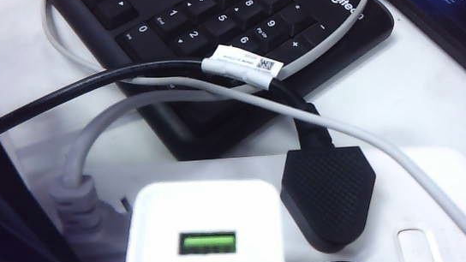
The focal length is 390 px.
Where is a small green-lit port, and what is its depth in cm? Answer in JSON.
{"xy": [206, 243], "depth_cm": 8.2}
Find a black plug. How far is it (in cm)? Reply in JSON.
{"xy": [328, 193], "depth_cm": 13.9}
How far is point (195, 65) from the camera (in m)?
0.19
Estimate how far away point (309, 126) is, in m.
0.15
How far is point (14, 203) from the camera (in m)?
0.11
